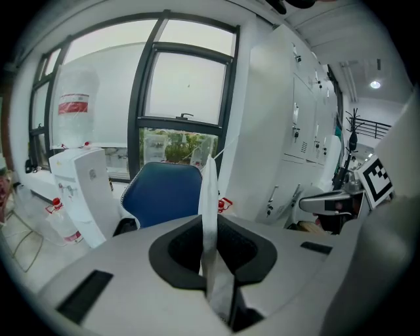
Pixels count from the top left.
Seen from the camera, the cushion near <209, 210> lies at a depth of 0.093 m.
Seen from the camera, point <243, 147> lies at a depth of 0.759 m.
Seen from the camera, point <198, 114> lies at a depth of 1.000 m.
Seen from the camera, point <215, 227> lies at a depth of 0.088 m.
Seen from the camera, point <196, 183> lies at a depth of 0.503 m.
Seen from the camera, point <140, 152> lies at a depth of 0.997 m.
